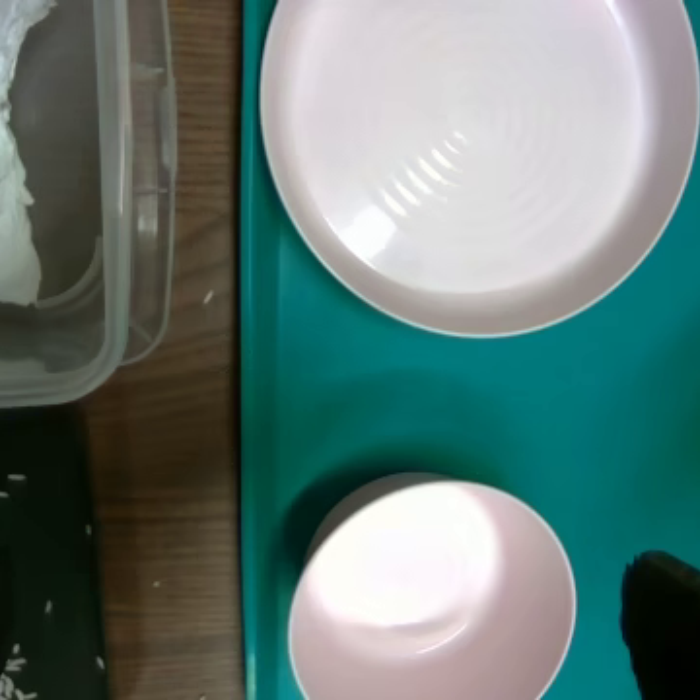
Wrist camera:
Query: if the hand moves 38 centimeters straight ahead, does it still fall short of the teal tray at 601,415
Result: No
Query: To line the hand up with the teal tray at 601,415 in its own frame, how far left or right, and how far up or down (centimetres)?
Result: Right by 13.5 centimeters and down by 8.9 centimeters
